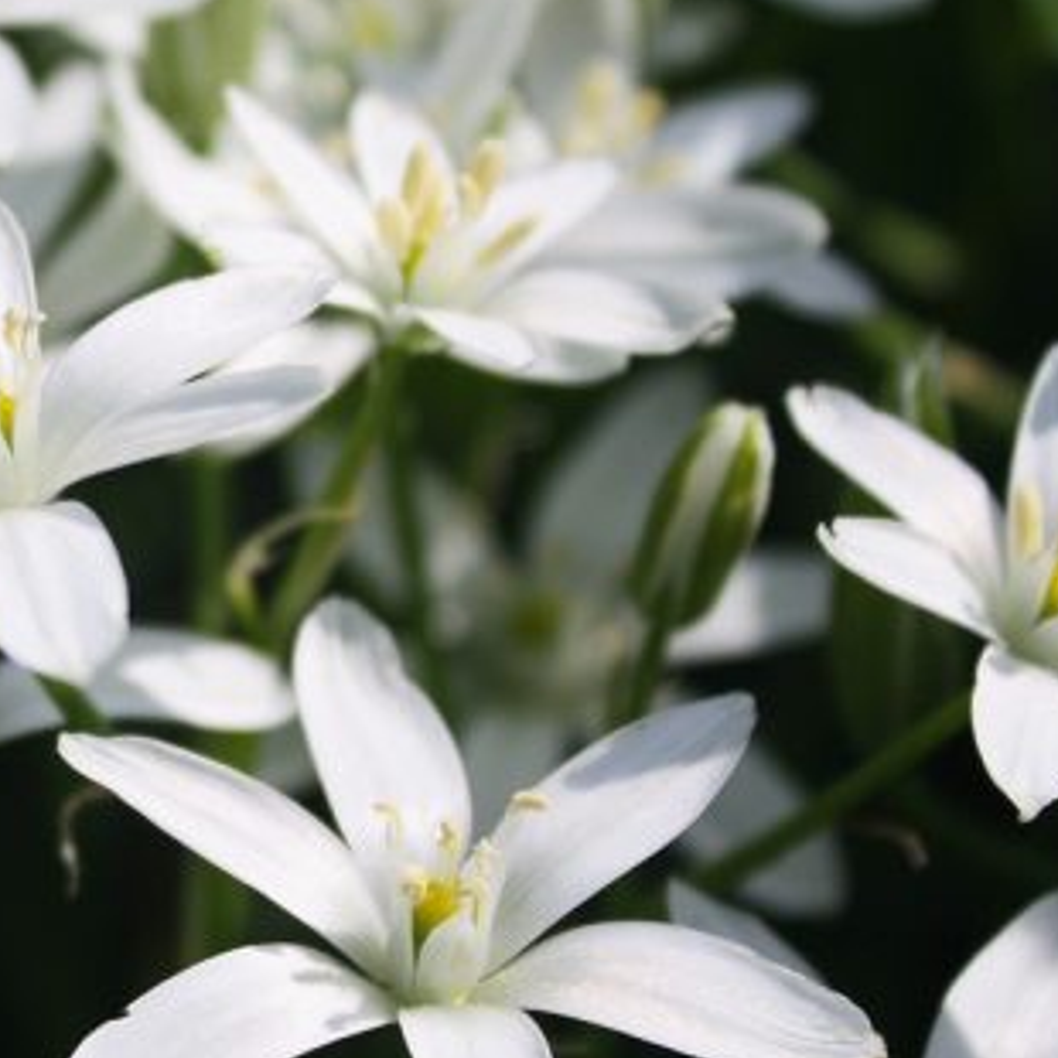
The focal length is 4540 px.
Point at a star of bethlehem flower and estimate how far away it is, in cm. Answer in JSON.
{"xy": [445, 909], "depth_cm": 21.4}
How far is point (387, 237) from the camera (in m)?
0.24
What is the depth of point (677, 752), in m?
0.22
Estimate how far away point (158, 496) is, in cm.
27.9
